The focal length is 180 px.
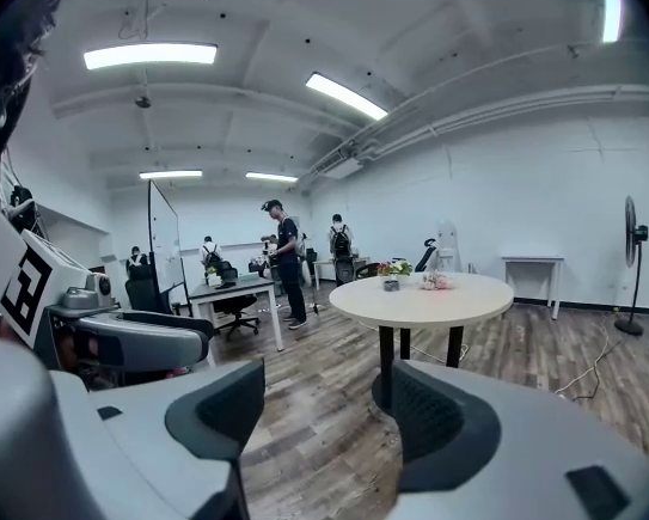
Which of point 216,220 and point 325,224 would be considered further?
point 325,224

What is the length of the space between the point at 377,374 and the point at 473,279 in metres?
1.027

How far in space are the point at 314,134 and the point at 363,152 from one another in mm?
1071

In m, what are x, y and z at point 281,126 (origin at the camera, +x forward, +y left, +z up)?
(3.130, 0.839, 2.672)

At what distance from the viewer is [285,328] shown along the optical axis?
8.162 feet

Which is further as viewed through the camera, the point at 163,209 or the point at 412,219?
the point at 412,219

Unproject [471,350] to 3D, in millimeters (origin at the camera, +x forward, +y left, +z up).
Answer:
(1308, -1394, -832)

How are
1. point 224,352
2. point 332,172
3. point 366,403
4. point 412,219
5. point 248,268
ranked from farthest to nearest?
point 248,268
point 332,172
point 412,219
point 224,352
point 366,403

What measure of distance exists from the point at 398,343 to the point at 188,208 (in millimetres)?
5551

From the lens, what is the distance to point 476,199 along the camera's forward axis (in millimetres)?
2418

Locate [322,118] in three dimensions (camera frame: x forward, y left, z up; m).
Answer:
(3.085, 0.040, 2.768)

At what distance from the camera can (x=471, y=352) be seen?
4.219 feet

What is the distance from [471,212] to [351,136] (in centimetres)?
244.3

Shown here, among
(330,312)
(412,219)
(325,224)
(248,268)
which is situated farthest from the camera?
(325,224)

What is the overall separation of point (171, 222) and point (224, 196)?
3385mm

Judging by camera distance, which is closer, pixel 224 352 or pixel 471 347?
pixel 471 347

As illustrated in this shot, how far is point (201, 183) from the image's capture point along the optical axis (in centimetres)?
404.6

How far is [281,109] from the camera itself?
2657mm

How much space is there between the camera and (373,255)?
4.357 metres

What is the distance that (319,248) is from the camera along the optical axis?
20.355ft

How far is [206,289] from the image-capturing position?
168.6 centimetres

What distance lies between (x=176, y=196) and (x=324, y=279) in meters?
5.052

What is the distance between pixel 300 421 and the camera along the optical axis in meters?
0.884
